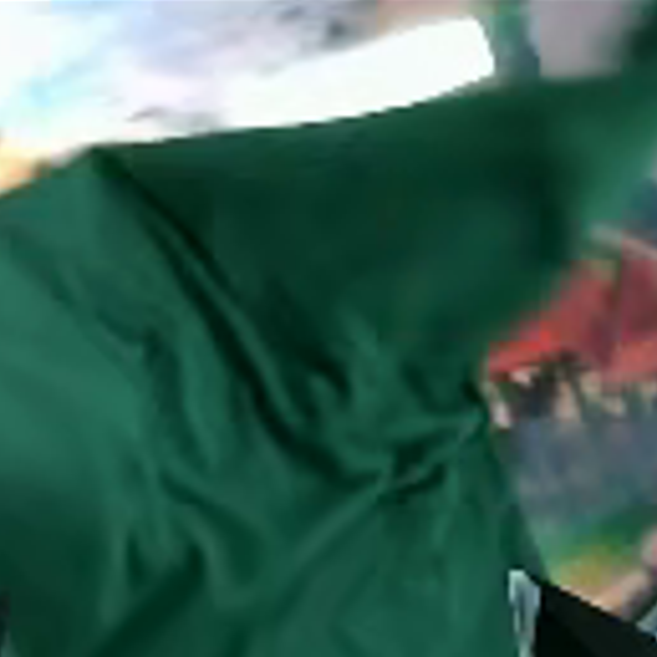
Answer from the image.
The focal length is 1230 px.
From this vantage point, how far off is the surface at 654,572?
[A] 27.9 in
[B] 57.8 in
[A]
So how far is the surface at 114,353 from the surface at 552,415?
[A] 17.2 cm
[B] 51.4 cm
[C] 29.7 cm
[C]
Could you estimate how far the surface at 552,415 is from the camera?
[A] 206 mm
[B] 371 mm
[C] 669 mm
[C]
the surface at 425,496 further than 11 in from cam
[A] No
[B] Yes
[B]
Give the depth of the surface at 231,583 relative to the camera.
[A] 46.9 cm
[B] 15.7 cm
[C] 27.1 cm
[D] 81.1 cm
[A]
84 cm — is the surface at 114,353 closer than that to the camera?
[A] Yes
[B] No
[A]
